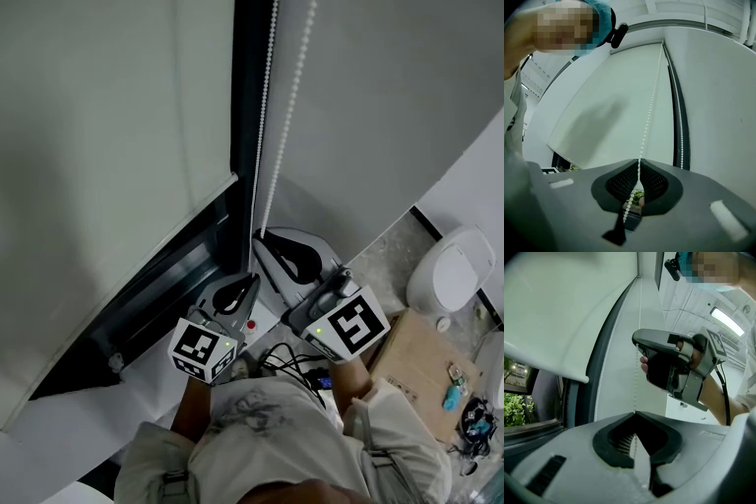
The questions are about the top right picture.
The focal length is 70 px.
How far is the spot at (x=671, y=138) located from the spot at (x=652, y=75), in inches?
14.2 inches

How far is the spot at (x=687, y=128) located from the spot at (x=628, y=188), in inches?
9.0 inches

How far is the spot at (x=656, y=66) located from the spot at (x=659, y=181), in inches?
23.3 inches

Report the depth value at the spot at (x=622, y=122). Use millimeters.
308 millimeters

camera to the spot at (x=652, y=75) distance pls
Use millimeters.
367 millimeters

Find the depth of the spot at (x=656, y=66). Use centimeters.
40.0 centimeters

